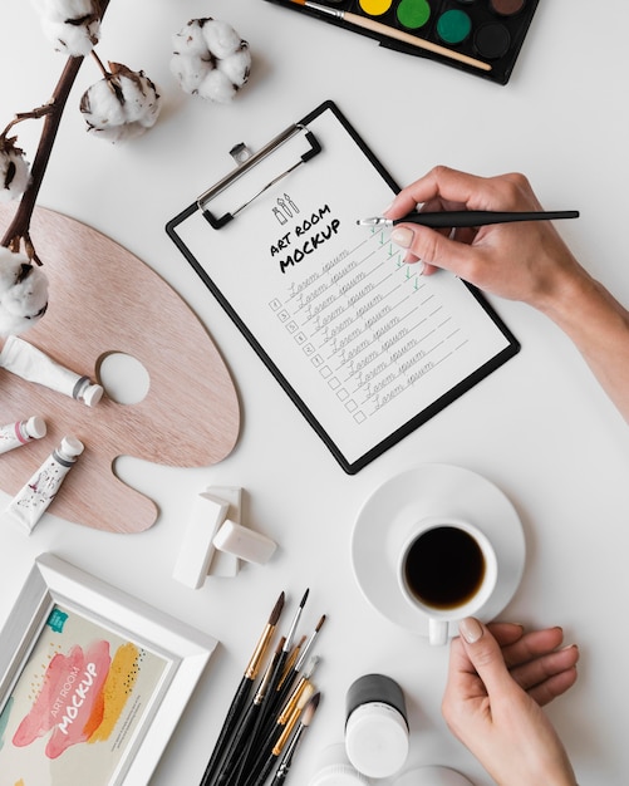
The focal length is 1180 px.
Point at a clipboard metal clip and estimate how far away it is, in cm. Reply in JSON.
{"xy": [251, 162], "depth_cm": 86.6}
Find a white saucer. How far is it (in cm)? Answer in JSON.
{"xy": [423, 504], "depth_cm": 85.6}
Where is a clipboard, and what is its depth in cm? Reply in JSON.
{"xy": [337, 289], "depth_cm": 87.3}
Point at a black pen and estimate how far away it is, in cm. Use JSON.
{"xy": [470, 217], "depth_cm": 79.0}
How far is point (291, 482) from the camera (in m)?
0.884
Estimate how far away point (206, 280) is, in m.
0.873
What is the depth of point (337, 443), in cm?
87.4
